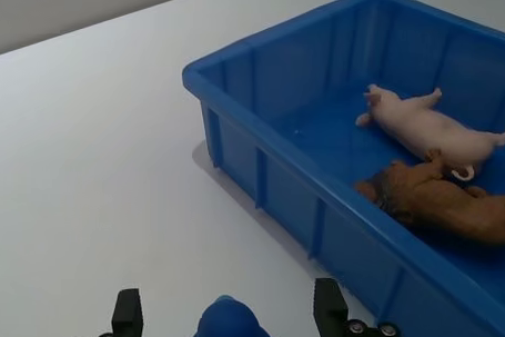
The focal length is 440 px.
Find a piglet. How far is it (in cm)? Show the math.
Position in the image: (422, 129)
Endpoints: (366, 92), (490, 155)
Span in the image = √((490 − 366)² + (155 − 92)²) = 139 px
Physical span ≈ 8.5 cm
Depth = focal length × physical span ÷ span in the image = 440 × 8.5 ÷ 139 = 26.9 cm
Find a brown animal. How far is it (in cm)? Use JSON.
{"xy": [415, 194], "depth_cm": 21.8}
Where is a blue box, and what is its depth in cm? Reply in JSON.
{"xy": [280, 93], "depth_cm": 31.1}
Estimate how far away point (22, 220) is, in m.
0.279
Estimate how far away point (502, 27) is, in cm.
41.1
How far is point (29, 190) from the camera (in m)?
0.299
